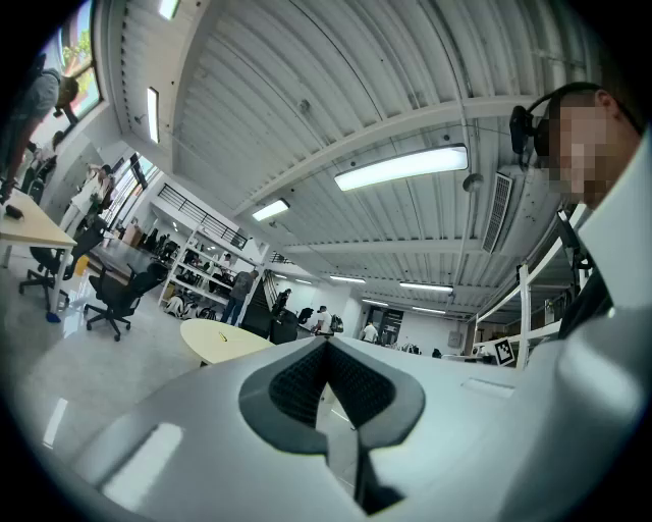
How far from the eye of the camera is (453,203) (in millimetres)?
1492

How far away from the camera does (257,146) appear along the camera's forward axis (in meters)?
1.741

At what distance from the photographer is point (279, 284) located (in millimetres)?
6649

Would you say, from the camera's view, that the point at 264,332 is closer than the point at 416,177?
No

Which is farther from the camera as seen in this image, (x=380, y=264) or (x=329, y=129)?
(x=380, y=264)

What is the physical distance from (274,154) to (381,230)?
208.9 centimetres

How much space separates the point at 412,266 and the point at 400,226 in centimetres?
144.4

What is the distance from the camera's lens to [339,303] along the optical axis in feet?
17.902

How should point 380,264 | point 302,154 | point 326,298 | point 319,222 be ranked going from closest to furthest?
1. point 302,154
2. point 319,222
3. point 380,264
4. point 326,298

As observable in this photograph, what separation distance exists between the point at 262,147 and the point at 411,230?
2.558m

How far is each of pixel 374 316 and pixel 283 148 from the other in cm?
571.5

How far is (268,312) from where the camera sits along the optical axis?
8.066 ft

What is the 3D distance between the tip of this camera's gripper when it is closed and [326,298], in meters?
5.805

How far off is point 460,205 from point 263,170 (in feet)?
9.362

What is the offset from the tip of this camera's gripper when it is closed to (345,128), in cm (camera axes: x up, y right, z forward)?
(136.5, 20.9, 114.7)

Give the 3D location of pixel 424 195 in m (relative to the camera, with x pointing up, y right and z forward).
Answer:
(0.790, 1.226, 1.606)

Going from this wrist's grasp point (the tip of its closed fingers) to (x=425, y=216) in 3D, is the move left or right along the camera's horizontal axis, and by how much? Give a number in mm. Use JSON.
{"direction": "right", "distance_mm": 1416}

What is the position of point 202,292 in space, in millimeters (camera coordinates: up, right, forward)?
(-762, -2855, 3002)

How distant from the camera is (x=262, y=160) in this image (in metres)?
1.972

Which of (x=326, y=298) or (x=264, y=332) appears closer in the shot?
(x=264, y=332)

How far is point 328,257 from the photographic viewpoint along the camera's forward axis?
467.3cm

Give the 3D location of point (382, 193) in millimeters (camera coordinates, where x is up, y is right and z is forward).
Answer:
(878, 769, 1861)

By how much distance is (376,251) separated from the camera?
2.921 m

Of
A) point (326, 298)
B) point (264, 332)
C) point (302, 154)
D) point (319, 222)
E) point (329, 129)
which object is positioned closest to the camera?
point (329, 129)

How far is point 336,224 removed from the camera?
293.7 cm

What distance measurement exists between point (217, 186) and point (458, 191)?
442.7cm

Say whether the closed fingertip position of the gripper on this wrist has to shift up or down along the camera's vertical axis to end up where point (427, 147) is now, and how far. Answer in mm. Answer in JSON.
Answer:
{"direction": "up", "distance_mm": 1120}
